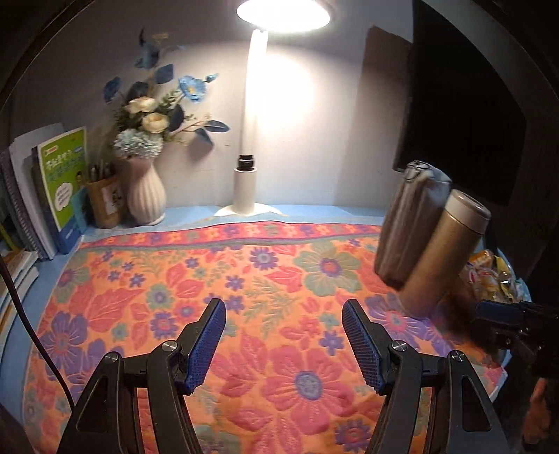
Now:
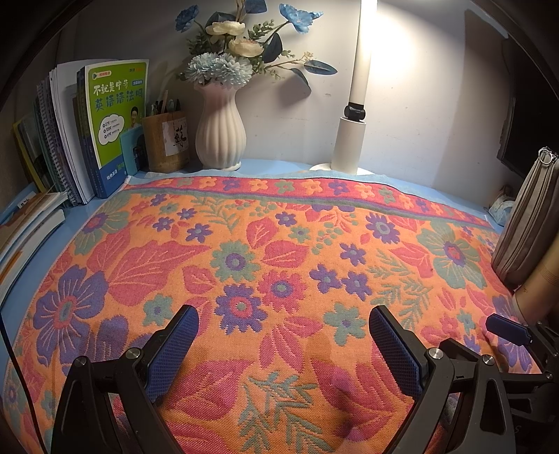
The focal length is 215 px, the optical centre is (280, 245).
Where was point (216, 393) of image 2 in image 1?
hidden
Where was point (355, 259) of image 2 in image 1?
[235, 286]
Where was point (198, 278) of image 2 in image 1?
[139, 310]
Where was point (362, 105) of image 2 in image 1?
[251, 155]
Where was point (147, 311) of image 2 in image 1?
[113, 334]
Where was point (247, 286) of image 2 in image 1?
[167, 312]
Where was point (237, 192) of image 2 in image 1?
[160, 245]
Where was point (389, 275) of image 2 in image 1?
[260, 294]
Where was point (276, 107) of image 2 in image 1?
[188, 162]
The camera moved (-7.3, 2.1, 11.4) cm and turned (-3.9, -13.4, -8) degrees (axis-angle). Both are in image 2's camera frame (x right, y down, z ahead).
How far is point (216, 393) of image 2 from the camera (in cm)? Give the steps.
Match in image 1: hidden, so can't triangulate
Depth by eye ~ 10.5 cm
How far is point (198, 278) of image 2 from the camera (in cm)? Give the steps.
Match in image 1: (139, 310)
Lens distortion: too large to triangulate
Depth by eye ~ 17.3 cm
